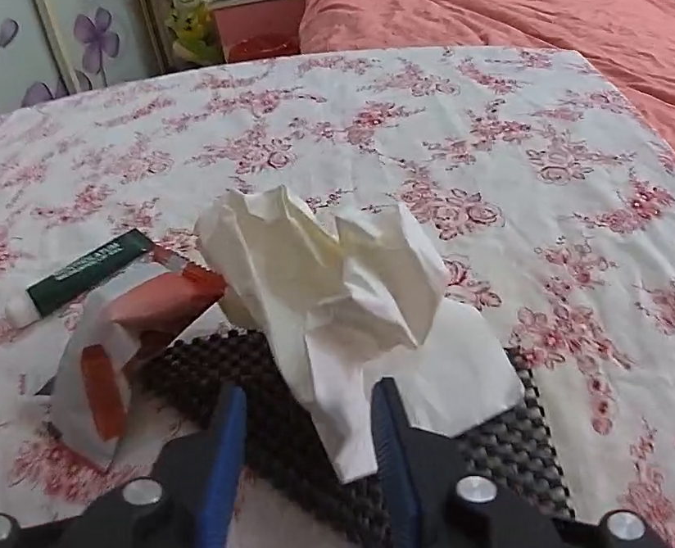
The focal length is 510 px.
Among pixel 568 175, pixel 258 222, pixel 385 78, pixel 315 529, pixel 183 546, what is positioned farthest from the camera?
pixel 385 78

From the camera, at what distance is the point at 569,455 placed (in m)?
0.143

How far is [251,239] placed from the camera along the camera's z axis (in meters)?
0.156

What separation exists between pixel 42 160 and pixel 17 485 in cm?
27.5

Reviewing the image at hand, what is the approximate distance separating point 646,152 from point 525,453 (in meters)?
0.219

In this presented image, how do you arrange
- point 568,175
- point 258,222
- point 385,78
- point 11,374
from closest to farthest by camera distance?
1. point 258,222
2. point 11,374
3. point 568,175
4. point 385,78

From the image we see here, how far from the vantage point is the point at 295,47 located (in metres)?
1.802

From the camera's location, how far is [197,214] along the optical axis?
0.835 feet

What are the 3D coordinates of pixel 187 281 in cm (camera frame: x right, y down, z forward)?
(-5.2, 0.3, 16.9)

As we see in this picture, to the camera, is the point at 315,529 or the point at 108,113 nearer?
the point at 315,529

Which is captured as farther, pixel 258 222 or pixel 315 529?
pixel 258 222

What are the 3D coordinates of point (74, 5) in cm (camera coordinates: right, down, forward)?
(-97.8, -102.1, 151.3)

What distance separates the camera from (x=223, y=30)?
1.886 metres

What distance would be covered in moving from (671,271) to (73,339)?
0.813 ft

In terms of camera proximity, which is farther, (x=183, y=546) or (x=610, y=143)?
(x=610, y=143)

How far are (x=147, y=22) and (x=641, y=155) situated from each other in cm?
246.4

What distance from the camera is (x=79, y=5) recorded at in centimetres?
155.3

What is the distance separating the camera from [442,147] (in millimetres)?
278

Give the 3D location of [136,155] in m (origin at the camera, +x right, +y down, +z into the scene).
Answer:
(-0.134, -0.080, 0.312)

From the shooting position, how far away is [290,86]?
0.363m

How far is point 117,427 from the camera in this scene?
155mm

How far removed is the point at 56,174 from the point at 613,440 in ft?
1.173

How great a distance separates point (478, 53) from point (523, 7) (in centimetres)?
128.8
